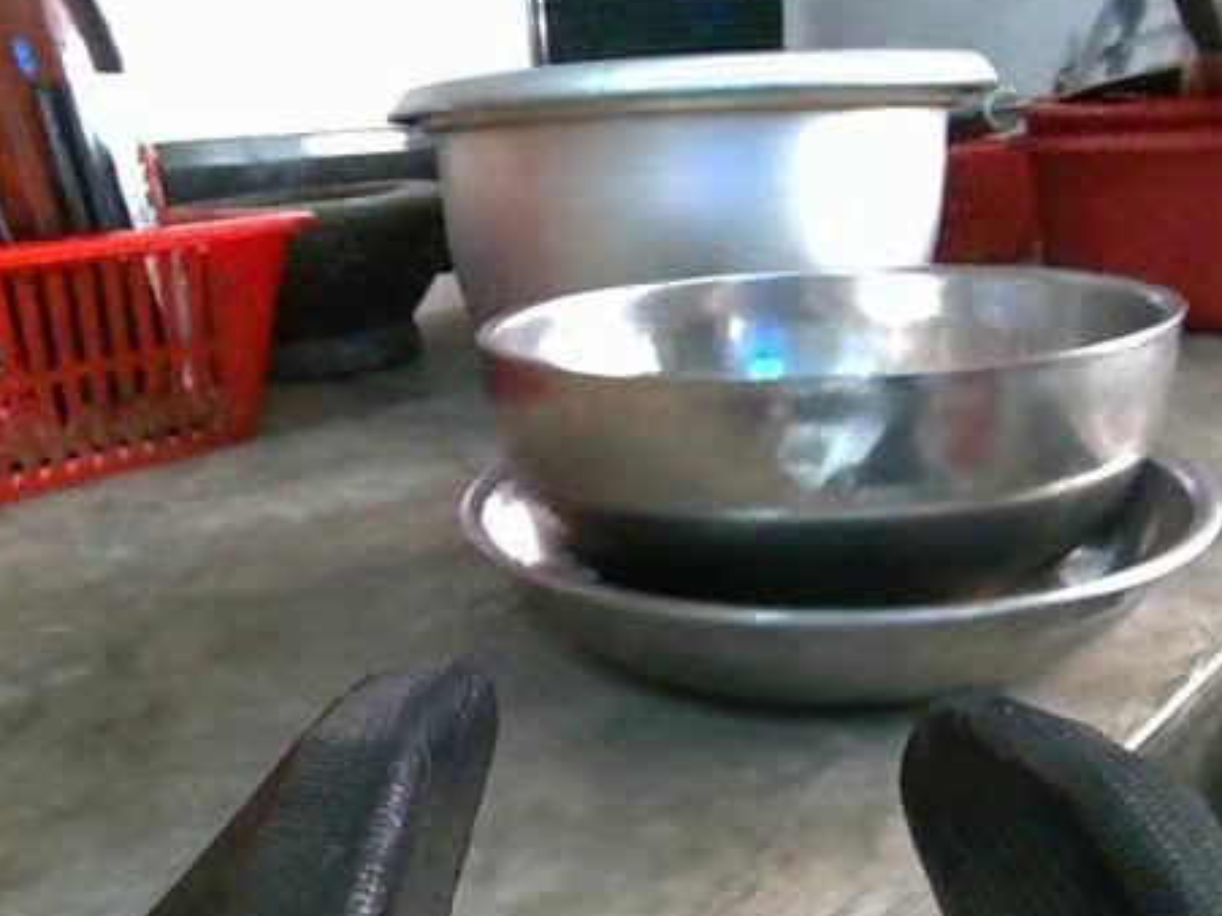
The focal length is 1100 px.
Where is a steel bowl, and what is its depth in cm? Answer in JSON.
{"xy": [784, 437], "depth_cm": 17.9}
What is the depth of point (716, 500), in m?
0.19
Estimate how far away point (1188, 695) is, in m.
0.22
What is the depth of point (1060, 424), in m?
0.19
